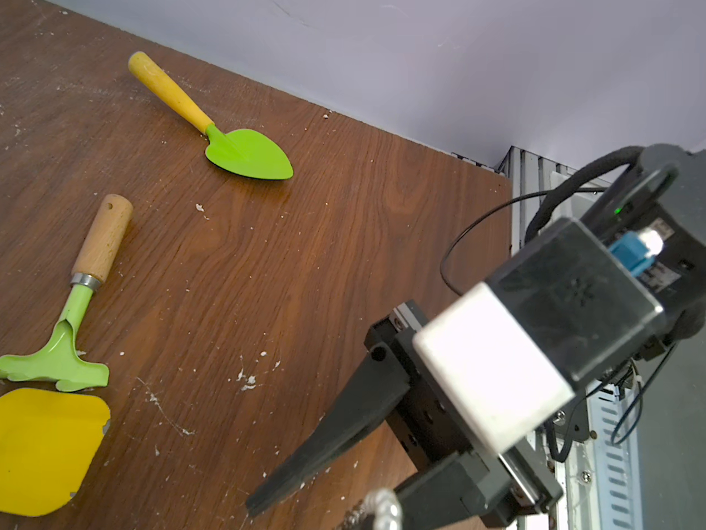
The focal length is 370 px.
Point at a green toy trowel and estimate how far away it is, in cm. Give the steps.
Pixel: (240, 151)
Opposite edges: (143, 83), (282, 179)
Size in pixels = sqrt((282 - 143)**2 + (179 - 83)**2) = 169 px
Actual size ~ 18.9 cm
Distance = focal length * actual size / size in pixels = 370 * 18.9 / 169 = 41.4 cm
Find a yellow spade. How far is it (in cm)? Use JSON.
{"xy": [21, 452], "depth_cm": 24.3}
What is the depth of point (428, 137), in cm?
59.0
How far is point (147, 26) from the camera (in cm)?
53.2
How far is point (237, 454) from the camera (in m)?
0.279
